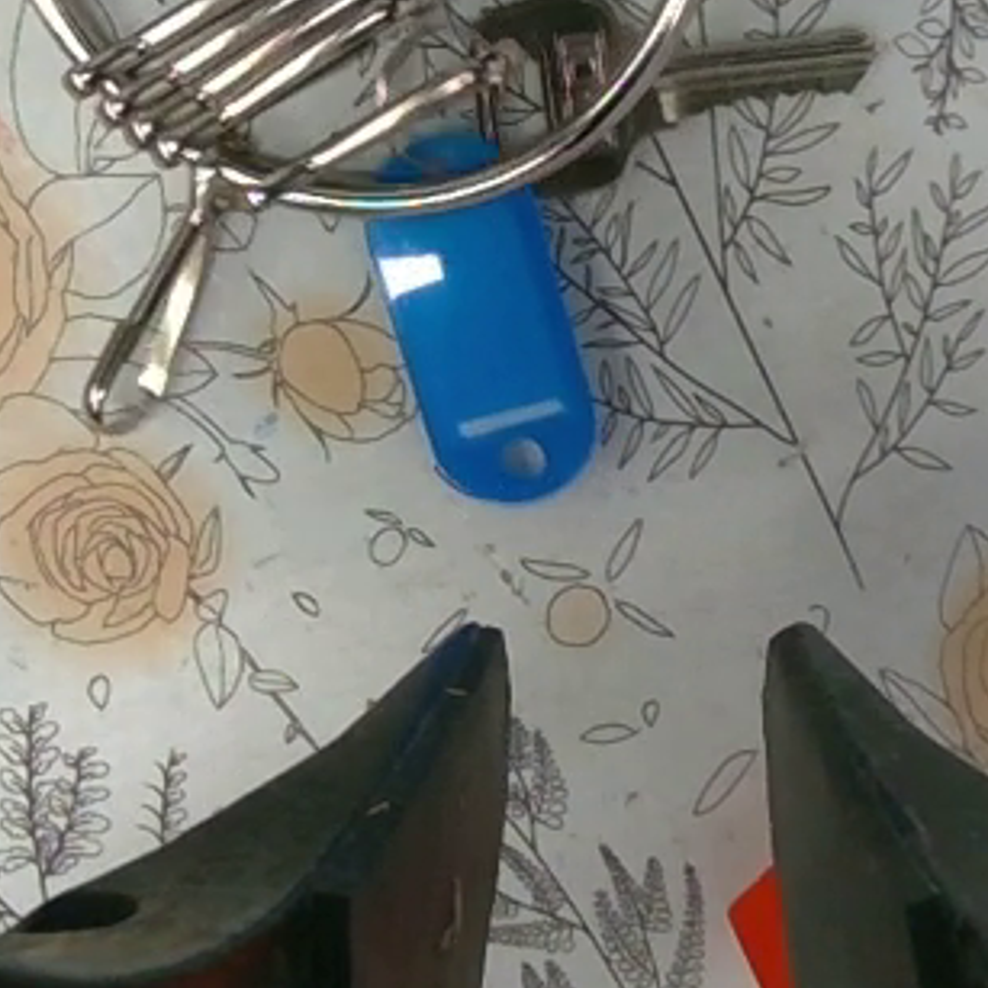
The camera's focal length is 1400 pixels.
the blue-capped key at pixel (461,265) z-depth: 175 mm
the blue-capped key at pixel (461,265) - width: 22 mm
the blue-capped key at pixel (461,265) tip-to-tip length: 39 mm
